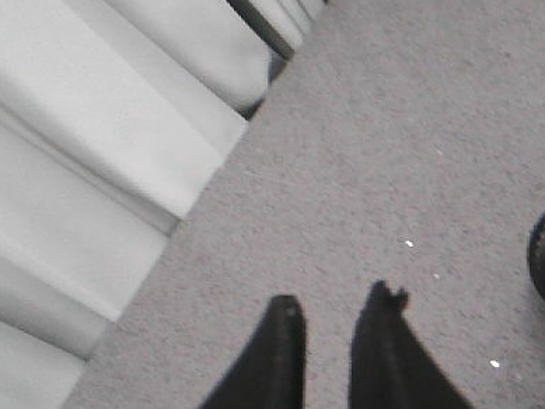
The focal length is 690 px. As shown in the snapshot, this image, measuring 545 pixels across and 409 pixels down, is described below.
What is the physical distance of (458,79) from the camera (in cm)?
62.3

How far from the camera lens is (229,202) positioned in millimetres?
671

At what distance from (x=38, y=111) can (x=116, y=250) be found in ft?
0.470

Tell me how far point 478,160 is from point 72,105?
338 mm

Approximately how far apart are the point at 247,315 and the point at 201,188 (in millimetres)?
165

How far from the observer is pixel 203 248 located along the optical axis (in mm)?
652

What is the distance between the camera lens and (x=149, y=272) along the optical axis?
2.193 ft

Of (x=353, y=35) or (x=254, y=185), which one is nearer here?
(x=254, y=185)

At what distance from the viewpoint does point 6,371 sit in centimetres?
57.4

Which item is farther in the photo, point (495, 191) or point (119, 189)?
point (119, 189)

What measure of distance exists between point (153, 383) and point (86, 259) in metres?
0.544

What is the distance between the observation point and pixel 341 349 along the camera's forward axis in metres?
0.527

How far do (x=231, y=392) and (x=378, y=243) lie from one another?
485 mm

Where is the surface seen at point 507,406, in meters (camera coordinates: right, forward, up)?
(0.027, 0.080, -0.023)

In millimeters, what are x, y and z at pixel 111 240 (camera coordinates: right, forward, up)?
(-142, 633, -31)

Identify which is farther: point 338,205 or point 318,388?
point 338,205

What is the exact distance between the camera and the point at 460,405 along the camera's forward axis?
0.087 metres

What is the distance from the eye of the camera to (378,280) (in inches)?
21.43

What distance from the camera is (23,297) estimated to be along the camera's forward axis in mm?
597

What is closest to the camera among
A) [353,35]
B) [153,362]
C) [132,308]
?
[153,362]

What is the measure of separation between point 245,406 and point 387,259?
18.76 inches

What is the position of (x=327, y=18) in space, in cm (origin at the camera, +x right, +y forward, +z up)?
(6.1, 76.7, 21.0)

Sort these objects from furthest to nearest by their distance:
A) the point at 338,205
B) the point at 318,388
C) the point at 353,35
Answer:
the point at 353,35 > the point at 338,205 > the point at 318,388
